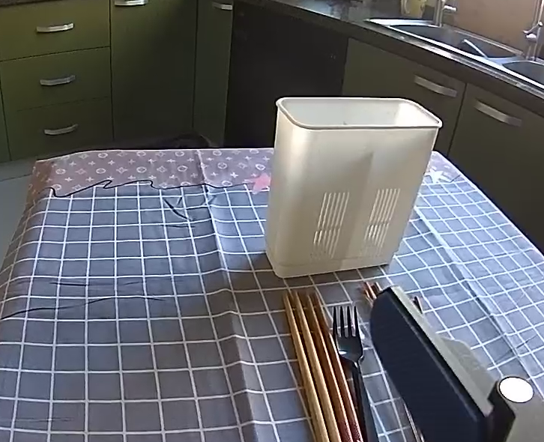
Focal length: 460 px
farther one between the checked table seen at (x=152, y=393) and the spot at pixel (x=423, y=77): the spot at pixel (x=423, y=77)
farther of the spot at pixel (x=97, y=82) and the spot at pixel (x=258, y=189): the spot at pixel (x=97, y=82)
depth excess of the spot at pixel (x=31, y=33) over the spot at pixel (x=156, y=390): 112.6 centimetres
